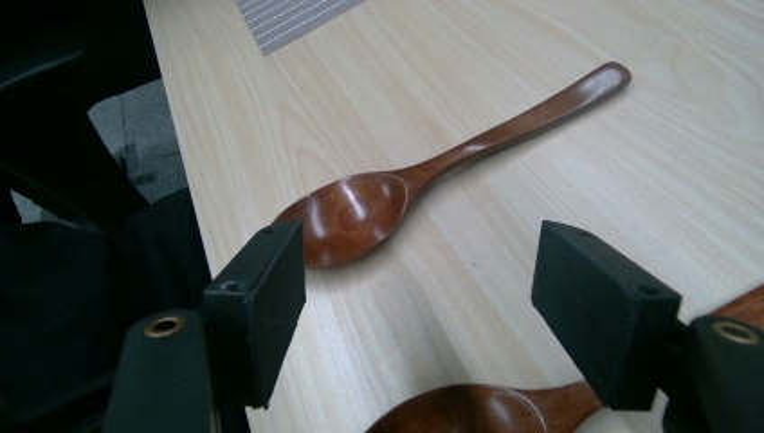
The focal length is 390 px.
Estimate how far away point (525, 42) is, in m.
0.216
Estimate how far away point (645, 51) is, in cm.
19.2
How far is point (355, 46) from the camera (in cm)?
25.3
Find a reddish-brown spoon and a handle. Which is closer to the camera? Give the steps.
Reddish-brown spoon: at (460, 408), depth ≈ 12.8 cm
Handle: at (608, 78), depth ≈ 18.2 cm
Comparison: 12.8 < 18.2
Closer: reddish-brown spoon
